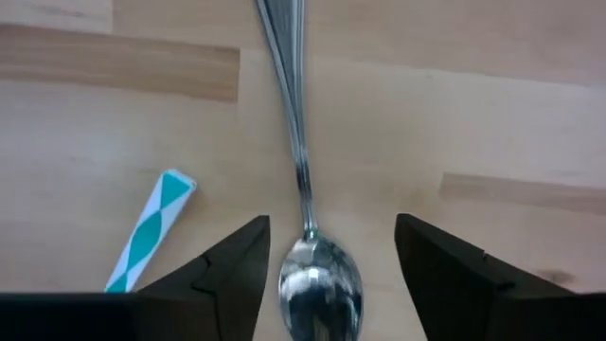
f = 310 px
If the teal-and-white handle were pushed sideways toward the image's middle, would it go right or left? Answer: right
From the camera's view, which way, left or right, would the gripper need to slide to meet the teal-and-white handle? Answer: left
